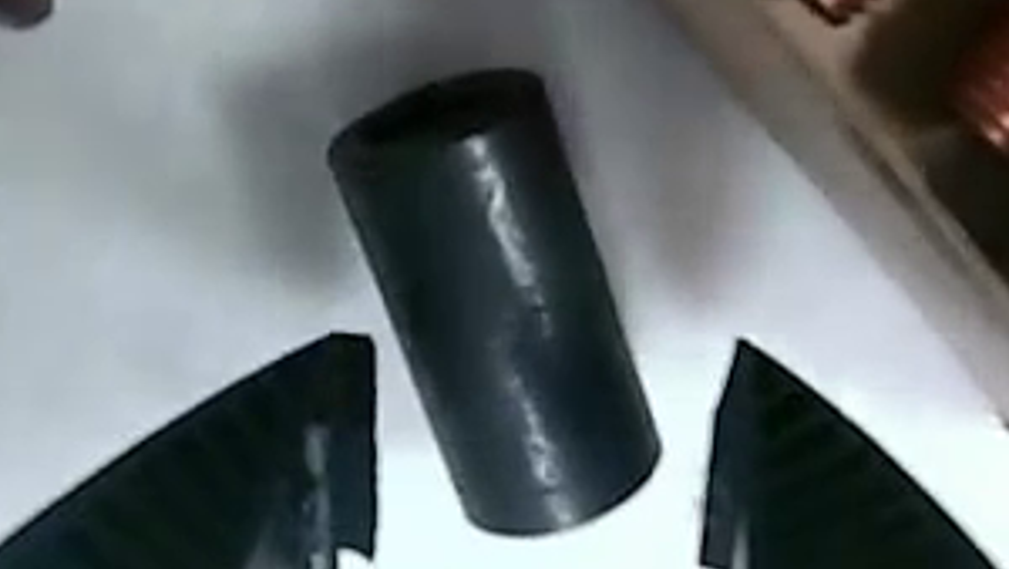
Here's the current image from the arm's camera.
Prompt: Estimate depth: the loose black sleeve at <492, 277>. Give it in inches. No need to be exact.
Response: The camera is separated from the loose black sleeve at <492, 277> by 5 inches.

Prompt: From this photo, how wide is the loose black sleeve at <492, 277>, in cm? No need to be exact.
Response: The breadth of the loose black sleeve at <492, 277> is about 2 centimetres.

